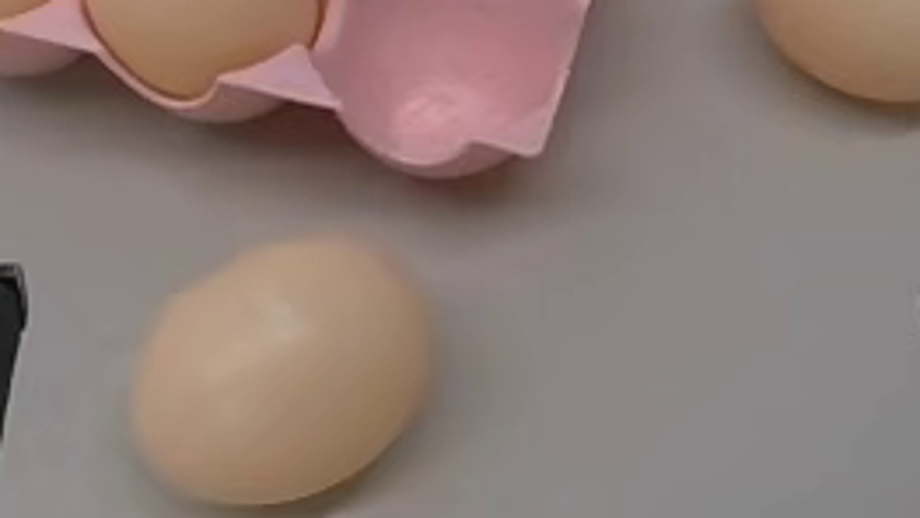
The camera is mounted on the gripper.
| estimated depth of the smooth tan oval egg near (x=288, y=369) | 19.6 centimetres |
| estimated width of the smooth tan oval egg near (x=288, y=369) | 4.8 centimetres |
